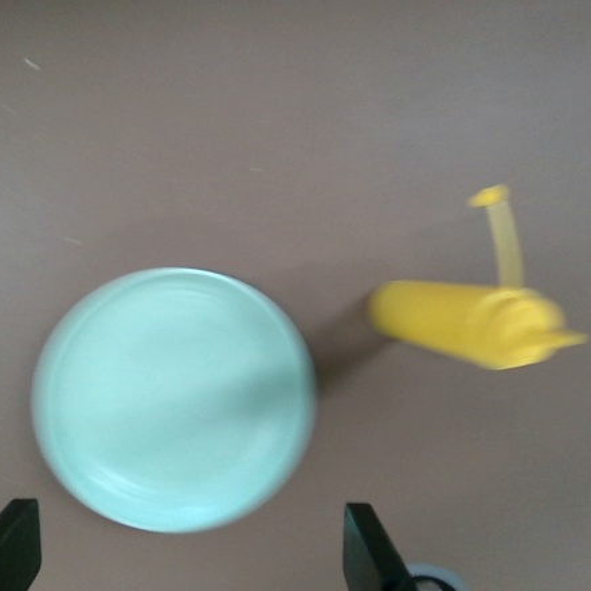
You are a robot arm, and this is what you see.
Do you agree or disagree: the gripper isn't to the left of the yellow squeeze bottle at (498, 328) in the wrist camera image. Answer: Disagree.
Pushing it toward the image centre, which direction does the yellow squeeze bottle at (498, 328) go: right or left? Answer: Left.
